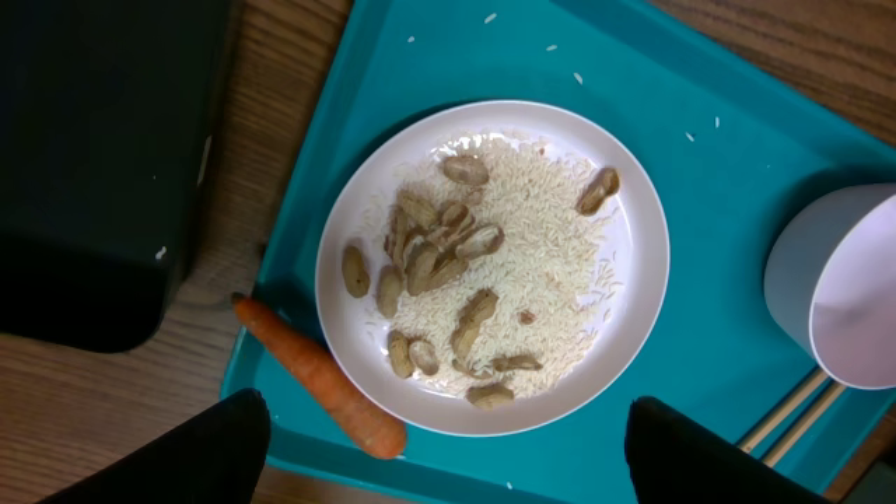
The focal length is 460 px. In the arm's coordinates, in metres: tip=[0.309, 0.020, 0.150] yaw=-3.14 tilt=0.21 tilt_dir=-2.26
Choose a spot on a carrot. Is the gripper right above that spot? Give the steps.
Carrot: pixel (374, 429)
Spot straight below the gripper: (410, 238)
Offset right in the image ≈ -0.021 m
Offset up in the image ≈ -0.103 m
Image right, in the arm's axes = (cos(yaw), sin(yaw)) = (cos(-3.14), sin(-3.14)) = (-1.000, -0.002)
Image up, in the arm's axes = (-sin(yaw), cos(yaw)) = (0.002, -1.000)
Move = offset right × image right + offset up × image up = -0.021 × (-1.000, -0.002) + (-0.103) × (0.002, -1.000) = (0.021, 0.103) m
Target = tip + move = (0.309, 0.020) + (0.021, 0.103) = (0.330, 0.123) m
Length of the move = √(0.021² + 0.103²) = 0.105 m
Lined up (within 0.02 m)? 0.105 ≥ 0.02, so no
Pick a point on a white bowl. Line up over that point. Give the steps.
White bowl: pixel (440, 413)
Spot straight below the gripper: (410, 238)
Offset right in the image ≈ 0.016 m
Offset up in the image ≈ -0.106 m
Image right, in the arm's axes = (cos(yaw), sin(yaw)) = (cos(-3.14), sin(-3.14)) = (-1.000, -0.002)
Image up, in the arm's axes = (-sin(yaw), cos(yaw)) = (0.002, -1.000)
Move = offset right × image right + offset up × image up = 0.016 × (-1.000, -0.002) + (-0.106) × (0.002, -1.000) = (-0.016, 0.106) m
Target = tip + move = (0.309, 0.020) + (-0.016, 0.106) = (0.293, 0.126) m
Length of the move = √((-0.016)² + 0.106²) = 0.107 m
Lined up before moving (within 0.02 m)? 0.107 ≥ 0.02, so no
